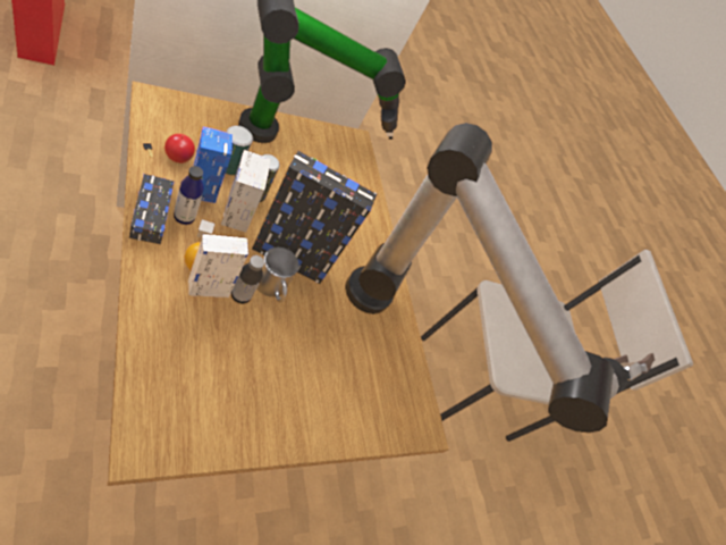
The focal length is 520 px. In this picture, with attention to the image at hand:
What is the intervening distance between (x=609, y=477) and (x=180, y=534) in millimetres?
1791

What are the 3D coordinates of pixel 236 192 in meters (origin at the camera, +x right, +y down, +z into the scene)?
(-0.291, -0.184, 1.205)

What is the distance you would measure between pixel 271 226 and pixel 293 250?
8.2 centimetres

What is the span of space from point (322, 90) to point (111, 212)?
36.61 inches

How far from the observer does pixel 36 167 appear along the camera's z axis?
1.927 m

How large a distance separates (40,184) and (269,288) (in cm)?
122.0

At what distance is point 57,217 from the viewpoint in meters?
1.859

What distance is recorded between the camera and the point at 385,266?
1235 millimetres

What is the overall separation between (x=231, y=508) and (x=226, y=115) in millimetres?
1178

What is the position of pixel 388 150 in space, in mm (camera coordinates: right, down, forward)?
(139, -665, 2853)

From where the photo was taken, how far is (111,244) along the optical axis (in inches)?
74.43

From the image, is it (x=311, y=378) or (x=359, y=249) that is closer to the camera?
(x=311, y=378)

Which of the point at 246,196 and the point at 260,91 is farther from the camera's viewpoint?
the point at 260,91

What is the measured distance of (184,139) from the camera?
1307 mm

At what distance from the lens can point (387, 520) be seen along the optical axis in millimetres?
1781

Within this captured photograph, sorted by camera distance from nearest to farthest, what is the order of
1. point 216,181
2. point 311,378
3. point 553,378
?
point 553,378 → point 311,378 → point 216,181

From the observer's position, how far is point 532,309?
94.1 centimetres

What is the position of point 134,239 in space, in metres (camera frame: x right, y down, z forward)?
(-0.515, -0.075, 1.179)

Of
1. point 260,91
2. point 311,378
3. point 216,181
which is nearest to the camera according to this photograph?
point 311,378

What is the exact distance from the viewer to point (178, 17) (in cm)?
139.3

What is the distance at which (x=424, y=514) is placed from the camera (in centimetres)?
184.7

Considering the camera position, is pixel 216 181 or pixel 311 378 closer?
pixel 311 378

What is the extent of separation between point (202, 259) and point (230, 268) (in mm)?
68
